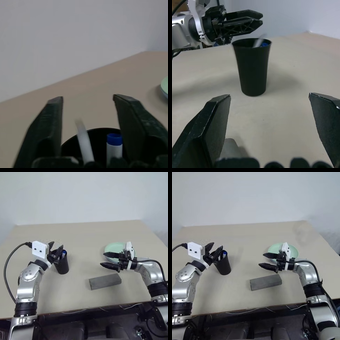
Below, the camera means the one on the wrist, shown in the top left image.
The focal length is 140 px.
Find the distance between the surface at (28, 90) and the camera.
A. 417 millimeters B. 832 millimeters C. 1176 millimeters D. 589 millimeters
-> D
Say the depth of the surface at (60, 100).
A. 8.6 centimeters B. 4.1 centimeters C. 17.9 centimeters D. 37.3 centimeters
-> A
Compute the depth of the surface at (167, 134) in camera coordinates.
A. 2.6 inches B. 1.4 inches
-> A
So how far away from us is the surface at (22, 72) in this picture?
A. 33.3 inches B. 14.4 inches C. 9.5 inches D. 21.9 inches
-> D
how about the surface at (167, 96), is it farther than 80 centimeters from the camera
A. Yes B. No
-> B
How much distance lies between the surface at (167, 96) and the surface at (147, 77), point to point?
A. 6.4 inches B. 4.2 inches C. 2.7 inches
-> A
